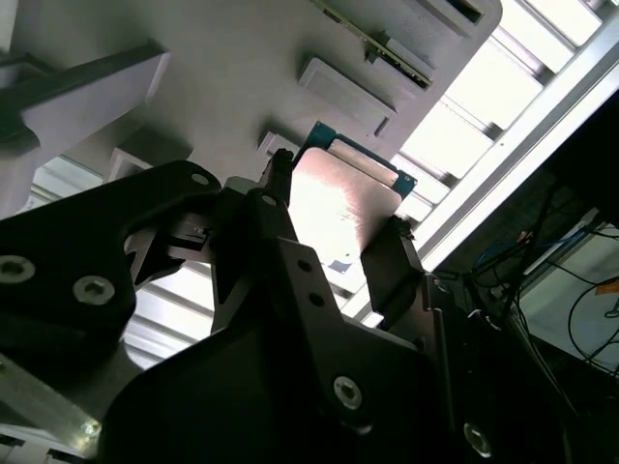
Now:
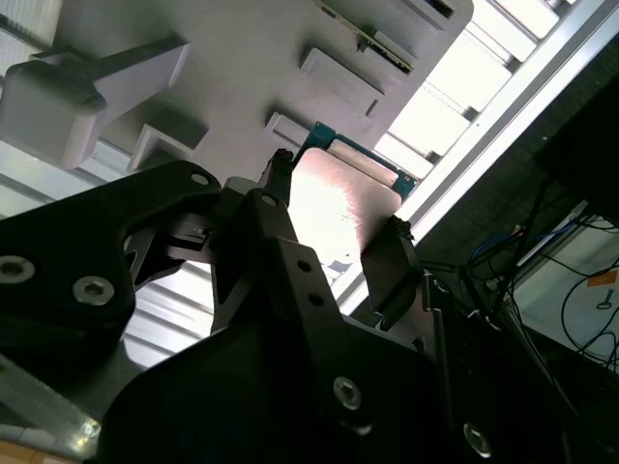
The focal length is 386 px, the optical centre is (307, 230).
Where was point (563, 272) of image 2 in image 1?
[570, 280]
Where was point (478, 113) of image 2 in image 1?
[503, 131]
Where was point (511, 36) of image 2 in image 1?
[544, 43]
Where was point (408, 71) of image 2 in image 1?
[426, 85]
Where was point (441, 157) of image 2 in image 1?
[459, 179]
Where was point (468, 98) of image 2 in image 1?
[492, 114]
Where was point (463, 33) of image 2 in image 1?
[489, 40]
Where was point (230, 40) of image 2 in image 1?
[216, 48]
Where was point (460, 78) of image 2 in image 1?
[484, 92]
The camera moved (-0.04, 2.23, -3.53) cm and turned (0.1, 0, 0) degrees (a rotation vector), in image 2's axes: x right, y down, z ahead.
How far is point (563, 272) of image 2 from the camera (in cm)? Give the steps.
In image 1: (570, 280)
Lens distortion: small
With the camera's turn undone = (570, 280) rotated by (-0.1, 0, 0) degrees = (570, 281)
Parallax in y = 281 - 272 = 9 px, too small to triangulate
Depth by eye: about 120.8 cm
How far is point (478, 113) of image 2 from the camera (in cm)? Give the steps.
In image 1: (503, 131)
Lens distortion: small
With the camera's turn undone = (503, 131) rotated by (-0.1, 0, 0) degrees = (503, 132)
Parallax in x = 503 - 478 = 25 px
Pixels from centre = 503 - 307 = 196 px
Depth = (focal length * move right - pixels from centre * move ahead) / parallax = (386 * (-0.04) - 196 * (-3.53)) / 25 = (-15.44 - (-691.88)) / 25 = 676.44 / 25 = 27.1 cm
